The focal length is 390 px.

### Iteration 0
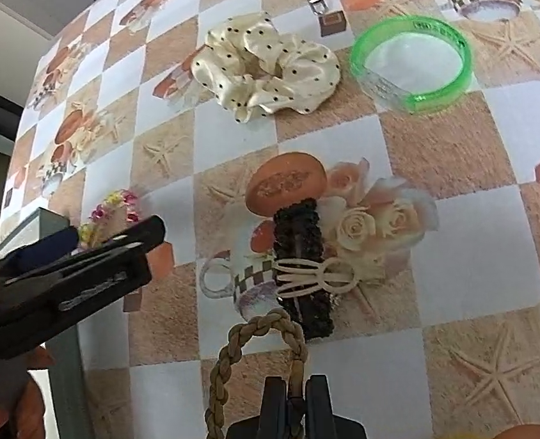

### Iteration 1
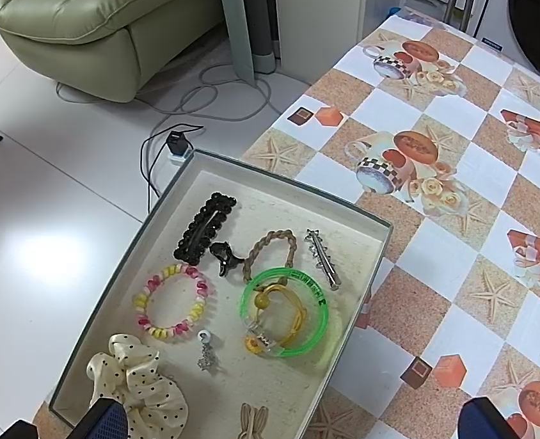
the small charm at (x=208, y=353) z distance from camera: 0.329 m
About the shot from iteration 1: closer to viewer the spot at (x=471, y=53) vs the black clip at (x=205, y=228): the black clip at (x=205, y=228)
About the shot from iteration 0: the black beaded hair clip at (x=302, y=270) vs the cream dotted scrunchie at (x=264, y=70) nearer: the black beaded hair clip
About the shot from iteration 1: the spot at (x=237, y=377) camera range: 0.319 m
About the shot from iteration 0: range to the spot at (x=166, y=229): 0.276 m
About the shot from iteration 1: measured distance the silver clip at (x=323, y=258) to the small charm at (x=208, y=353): 0.135 m
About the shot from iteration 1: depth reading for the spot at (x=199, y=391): 0.315 m
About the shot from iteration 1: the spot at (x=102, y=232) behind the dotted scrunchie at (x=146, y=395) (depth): 0.774 m
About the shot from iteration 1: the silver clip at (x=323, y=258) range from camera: 0.360 m
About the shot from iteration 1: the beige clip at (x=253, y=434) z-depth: 0.295 m
